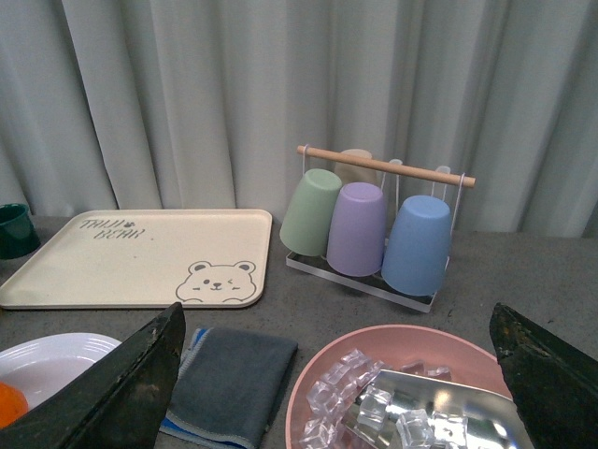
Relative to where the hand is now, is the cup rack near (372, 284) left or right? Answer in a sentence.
To center on the cup rack near (372, 284), the arm must translate right.
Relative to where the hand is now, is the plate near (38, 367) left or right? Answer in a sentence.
To center on the plate near (38, 367), the arm must translate left.
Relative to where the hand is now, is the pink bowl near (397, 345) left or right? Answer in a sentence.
To center on the pink bowl near (397, 345), the arm must translate right.
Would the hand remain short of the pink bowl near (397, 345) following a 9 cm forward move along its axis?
yes
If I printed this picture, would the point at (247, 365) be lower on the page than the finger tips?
Yes.
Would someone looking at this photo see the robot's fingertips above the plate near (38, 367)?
Yes.
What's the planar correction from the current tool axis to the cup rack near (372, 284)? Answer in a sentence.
The alignment correction needed for the cup rack near (372, 284) in the end effector's frame is 9.3 cm right and 25.8 cm down.
